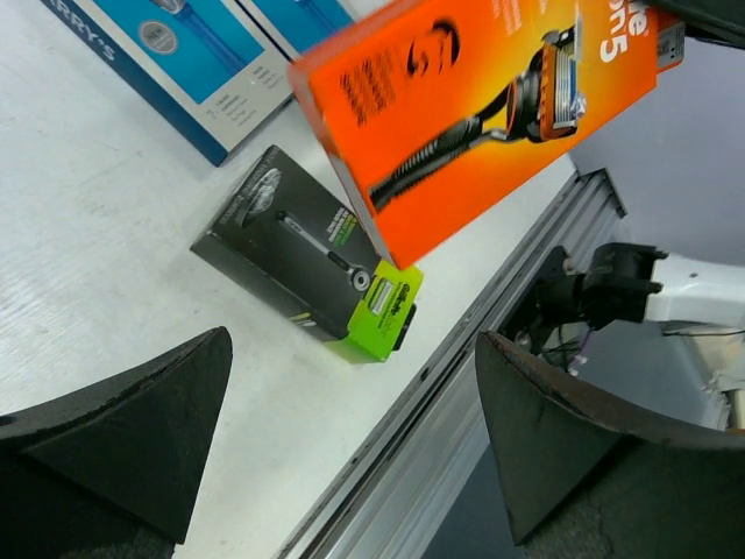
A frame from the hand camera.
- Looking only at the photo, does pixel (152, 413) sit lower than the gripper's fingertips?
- yes
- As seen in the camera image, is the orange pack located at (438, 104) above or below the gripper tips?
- above
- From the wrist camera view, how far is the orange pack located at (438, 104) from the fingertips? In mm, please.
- 101 mm
